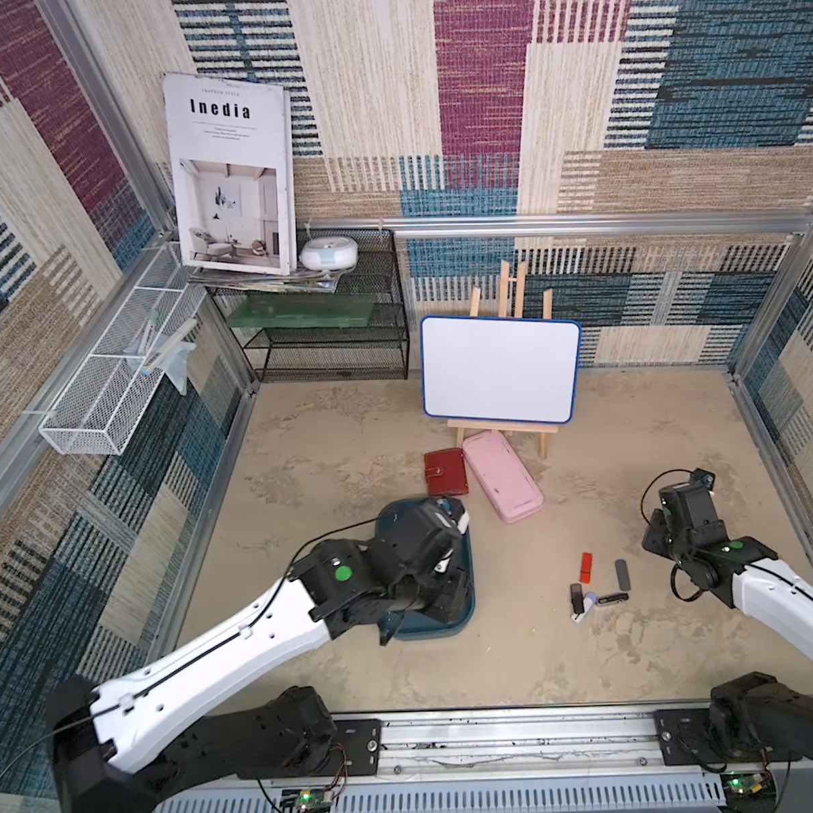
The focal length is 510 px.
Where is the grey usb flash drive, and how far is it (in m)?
(621, 564), 0.929 m
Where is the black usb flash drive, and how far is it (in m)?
(575, 590), 0.895 m
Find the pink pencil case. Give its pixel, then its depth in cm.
(510, 487), 100.0 cm
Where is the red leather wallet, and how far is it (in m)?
(446, 475), 1.032 m
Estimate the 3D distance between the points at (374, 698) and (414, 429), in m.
0.530
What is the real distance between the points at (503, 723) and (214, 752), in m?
0.421
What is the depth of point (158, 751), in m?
0.418
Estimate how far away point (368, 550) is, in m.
0.555
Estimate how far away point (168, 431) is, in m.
0.957
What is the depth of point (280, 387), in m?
1.217
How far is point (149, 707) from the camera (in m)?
0.410
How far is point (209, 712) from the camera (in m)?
0.448
